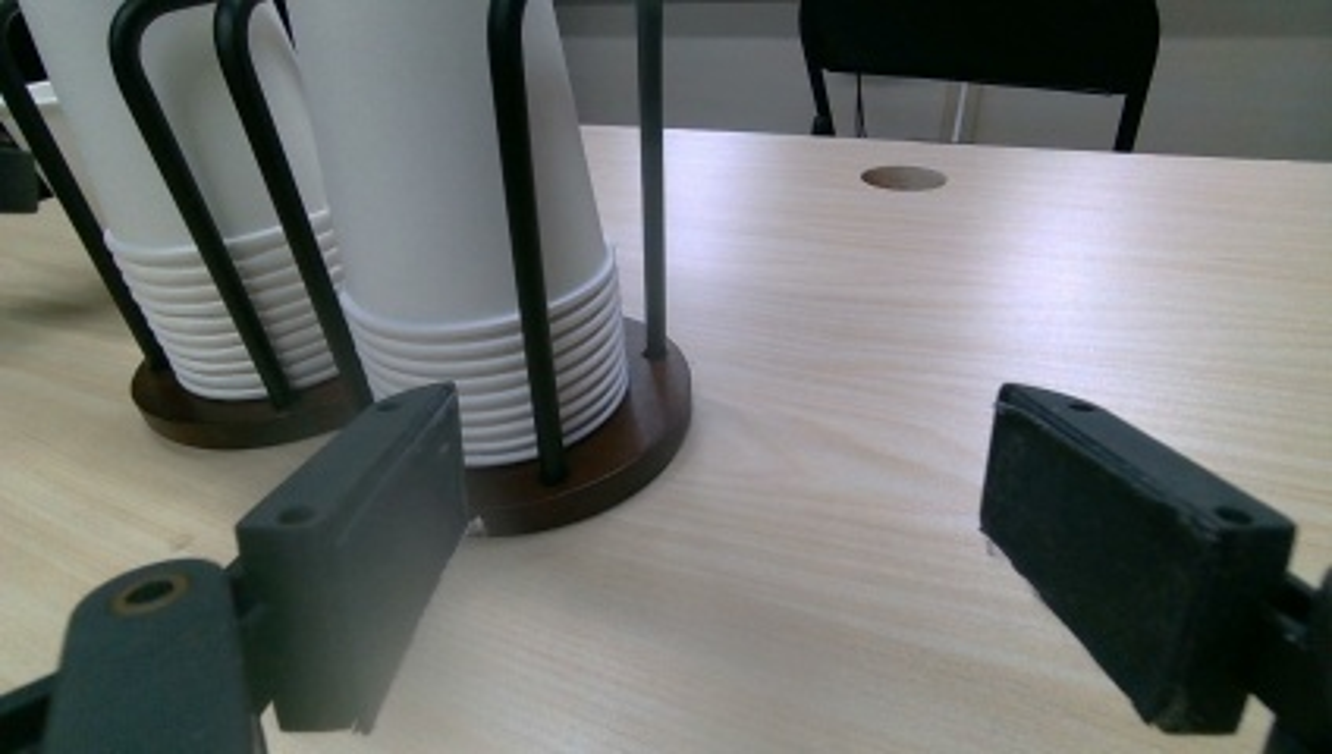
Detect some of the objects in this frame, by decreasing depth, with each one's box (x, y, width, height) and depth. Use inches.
1. white paper cup: [173, 352, 160, 38]; 8.7 in
2. white paper cup: [176, 368, 160, 34]; 8.6 in
3. white paper cup: [151, 311, 166, 28]; 8.4 in
4. white paper cup: [173, 342, 157, 32]; 8.4 in
5. white paper cup: [157, 324, 167, 34]; 8.3 in
6. white paper cup: [132, 286, 179, 38]; 8.2 in
7. white paper cup: [123, 270, 97, 35]; 8.1 in
8. white paper cup: [116, 251, 226, 38]; 8.0 in
9. white paper cup: [107, 207, 229, 63]; 7.9 in
10. white paper cup: [22, 0, 305, 245]; 7.4 in
11. white paper cup: [355, 289, 273, 179]; 7.4 in
12. black wire cup holder: [0, 0, 691, 534]; 7.1 in
13. white paper cup: [342, 245, 277, 104]; 6.9 in
14. white paper cup: [342, 264, 280, 160]; 6.6 in
15. white paper cup: [289, 0, 317, 324]; 5.5 in

